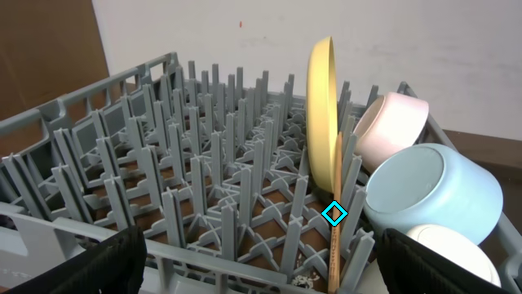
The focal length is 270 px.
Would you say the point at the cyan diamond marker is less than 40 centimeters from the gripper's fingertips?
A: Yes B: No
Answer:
A
